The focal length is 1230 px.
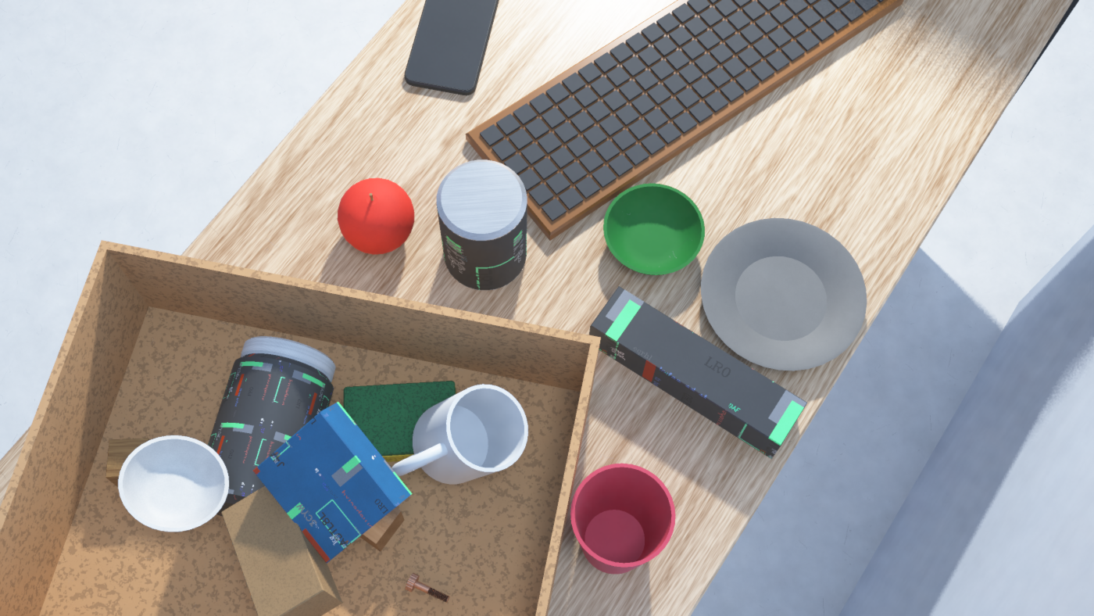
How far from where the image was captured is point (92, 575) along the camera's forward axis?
98.3 cm

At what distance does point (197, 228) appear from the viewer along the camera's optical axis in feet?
6.626

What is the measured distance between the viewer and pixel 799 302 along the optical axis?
1084mm

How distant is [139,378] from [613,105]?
19.20 inches

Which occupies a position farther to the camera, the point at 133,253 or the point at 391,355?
the point at 391,355

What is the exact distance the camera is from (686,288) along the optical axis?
1.092 meters

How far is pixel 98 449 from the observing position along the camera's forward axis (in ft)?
3.356

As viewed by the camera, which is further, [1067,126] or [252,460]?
[1067,126]

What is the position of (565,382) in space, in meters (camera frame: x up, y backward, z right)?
(-0.063, -1.036, 0.015)

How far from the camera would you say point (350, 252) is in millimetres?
1099

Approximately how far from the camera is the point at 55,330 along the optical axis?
6.389 feet

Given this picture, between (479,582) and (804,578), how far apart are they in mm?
956

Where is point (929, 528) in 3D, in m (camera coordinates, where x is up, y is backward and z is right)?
(-0.271, -1.510, 0.470)

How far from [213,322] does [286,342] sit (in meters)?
0.123

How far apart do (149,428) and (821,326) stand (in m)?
0.581

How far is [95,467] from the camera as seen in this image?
3.337 feet

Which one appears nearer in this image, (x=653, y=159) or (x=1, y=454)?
(x=653, y=159)
